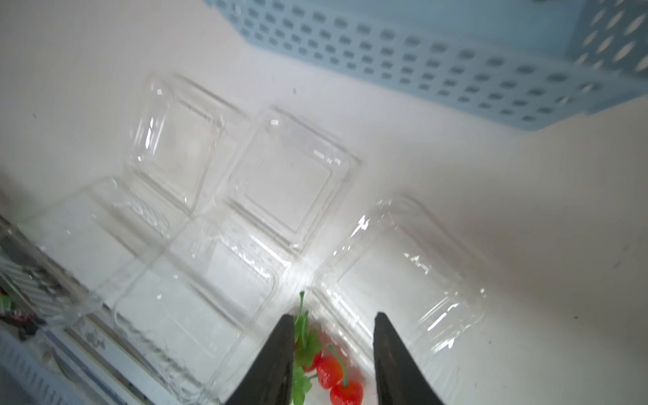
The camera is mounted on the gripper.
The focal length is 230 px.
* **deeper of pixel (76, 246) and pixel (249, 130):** Pixel (76, 246).
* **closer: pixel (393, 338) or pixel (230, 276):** Pixel (393, 338).
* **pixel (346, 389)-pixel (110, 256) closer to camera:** Pixel (346, 389).
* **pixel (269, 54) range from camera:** 21.8 cm.
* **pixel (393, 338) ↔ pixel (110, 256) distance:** 30.4 cm.
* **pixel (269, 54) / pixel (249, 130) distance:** 7.0 cm.
